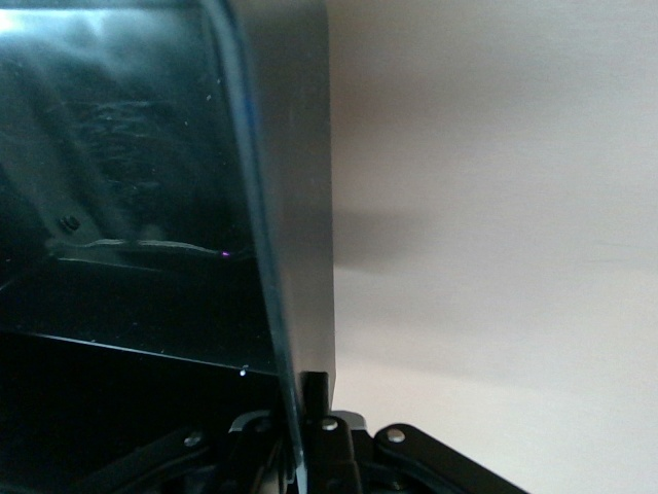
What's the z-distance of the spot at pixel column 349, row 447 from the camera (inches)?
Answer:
4.1 inches.
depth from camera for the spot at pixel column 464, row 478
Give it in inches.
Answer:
3.6 inches.
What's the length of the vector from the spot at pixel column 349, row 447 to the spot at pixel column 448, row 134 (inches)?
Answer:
6.0 inches.
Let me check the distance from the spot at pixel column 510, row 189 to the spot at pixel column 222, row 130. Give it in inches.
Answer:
5.7 inches.
